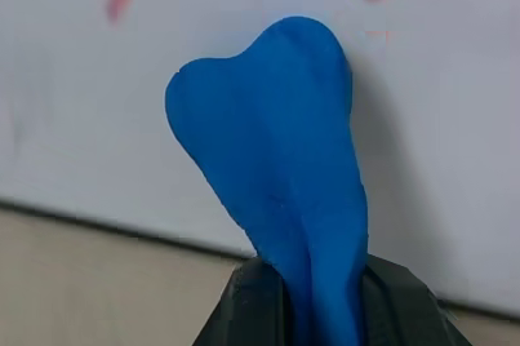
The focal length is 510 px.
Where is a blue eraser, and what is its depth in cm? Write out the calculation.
Location: (260, 116)
Opposite edges: (242, 53), (363, 341)
Span in pixels = sqrt((363 - 242)^2 + (341 - 53)^2) = 312 px
Actual span ≈ 5.7 cm
Distance = focal length * actual span / span in pixels = 510 * 5.7 / 312 = 9.3 cm
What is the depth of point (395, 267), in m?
0.086
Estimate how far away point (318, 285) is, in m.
0.084
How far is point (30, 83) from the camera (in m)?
0.123
